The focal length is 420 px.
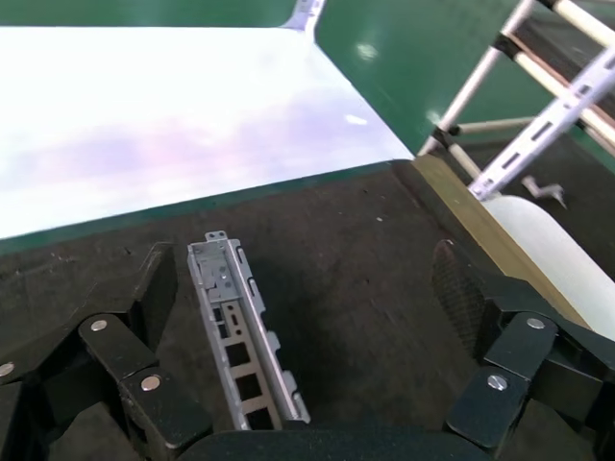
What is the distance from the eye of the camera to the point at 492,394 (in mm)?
84

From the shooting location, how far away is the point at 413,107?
1.530 metres

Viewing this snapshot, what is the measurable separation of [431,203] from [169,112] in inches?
11.13

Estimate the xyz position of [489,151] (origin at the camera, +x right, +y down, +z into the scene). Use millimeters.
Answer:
(536, -235, 1275)

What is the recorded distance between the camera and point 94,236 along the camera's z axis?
0.309 m

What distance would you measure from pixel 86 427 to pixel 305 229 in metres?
0.216

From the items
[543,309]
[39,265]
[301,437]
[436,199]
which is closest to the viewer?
[301,437]

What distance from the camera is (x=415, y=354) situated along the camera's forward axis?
13.14 inches

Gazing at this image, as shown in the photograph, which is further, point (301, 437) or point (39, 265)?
point (39, 265)

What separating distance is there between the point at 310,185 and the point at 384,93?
130.4 cm

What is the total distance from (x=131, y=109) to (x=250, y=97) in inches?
5.24

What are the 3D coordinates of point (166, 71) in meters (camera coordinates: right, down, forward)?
(-0.159, -0.180, 0.463)

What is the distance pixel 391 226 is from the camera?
393 millimetres

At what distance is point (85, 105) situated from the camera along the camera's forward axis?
0.398 m

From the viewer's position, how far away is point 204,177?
1.281 ft

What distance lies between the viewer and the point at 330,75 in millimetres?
552

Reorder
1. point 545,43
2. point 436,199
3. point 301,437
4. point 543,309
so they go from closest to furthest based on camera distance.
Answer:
1. point 301,437
2. point 543,309
3. point 436,199
4. point 545,43

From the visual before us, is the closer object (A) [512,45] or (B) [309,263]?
(B) [309,263]

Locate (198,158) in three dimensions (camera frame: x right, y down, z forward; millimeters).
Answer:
(-107, -70, 402)

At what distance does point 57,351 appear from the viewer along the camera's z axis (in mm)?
96

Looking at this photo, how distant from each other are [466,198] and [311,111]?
19.9 cm

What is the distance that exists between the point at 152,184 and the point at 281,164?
13.2 cm

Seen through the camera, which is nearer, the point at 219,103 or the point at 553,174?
the point at 219,103
